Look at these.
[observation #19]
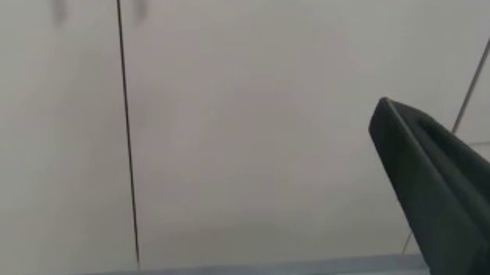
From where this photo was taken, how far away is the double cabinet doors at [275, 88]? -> It's about 23.0 in away.
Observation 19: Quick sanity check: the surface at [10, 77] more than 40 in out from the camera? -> No.
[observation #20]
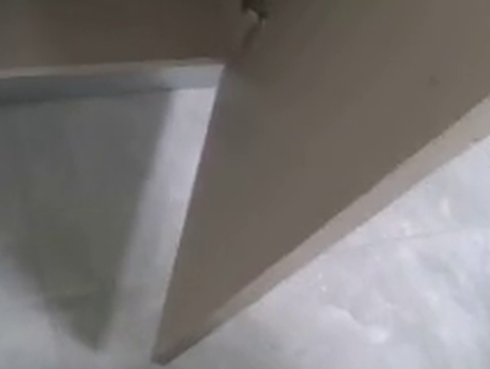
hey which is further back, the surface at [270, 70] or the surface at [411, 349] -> The surface at [411, 349] is farther.
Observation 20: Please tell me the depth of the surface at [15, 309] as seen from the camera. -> The camera is 32.6 in from the surface at [15, 309].
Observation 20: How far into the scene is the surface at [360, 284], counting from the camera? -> 40.9 in or so.
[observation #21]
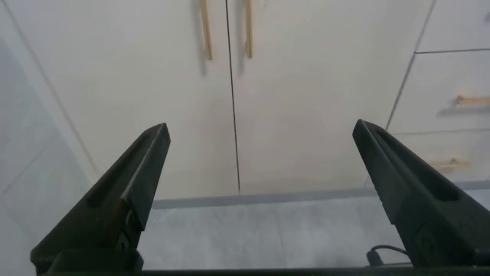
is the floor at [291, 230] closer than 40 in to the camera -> Yes.
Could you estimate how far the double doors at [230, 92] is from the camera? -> Maybe 22.1 in.
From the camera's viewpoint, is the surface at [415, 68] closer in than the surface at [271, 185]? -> Yes.
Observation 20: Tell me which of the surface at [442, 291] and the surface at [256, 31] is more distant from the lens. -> That's the surface at [442, 291].
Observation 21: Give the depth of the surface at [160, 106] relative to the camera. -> Close to 22.4 in.
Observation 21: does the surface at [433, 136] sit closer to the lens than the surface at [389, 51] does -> No.
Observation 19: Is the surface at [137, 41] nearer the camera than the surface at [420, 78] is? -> Yes.
